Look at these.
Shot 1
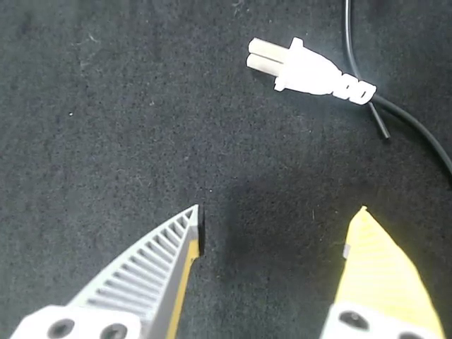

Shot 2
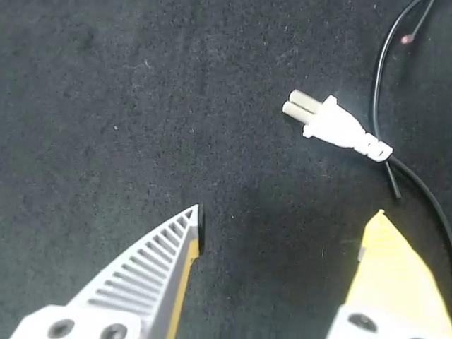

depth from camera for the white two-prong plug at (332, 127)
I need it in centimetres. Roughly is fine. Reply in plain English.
I'd say 15 centimetres.

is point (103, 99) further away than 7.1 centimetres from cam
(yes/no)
yes

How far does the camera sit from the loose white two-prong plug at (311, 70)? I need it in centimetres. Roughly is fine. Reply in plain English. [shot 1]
The loose white two-prong plug at (311, 70) sits about 13 centimetres away.

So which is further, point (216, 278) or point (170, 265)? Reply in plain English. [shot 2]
It's point (216, 278).

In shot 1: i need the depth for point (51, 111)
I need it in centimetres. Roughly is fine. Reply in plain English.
About 15 centimetres from the camera.

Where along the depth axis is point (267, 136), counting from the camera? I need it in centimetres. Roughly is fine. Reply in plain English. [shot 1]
Point (267, 136) sits about 15 centimetres away.

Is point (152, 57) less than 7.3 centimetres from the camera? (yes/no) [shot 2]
no

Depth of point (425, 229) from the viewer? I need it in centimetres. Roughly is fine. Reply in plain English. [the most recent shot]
Roughly 16 centimetres from the viewpoint.

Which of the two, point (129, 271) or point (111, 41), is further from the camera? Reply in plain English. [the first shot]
Point (111, 41), I'd say.

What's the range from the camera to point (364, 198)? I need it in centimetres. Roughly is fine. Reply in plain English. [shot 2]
The camera is 16 centimetres from point (364, 198).

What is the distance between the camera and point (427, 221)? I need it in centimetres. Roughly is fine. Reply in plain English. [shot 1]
14 centimetres, roughly.

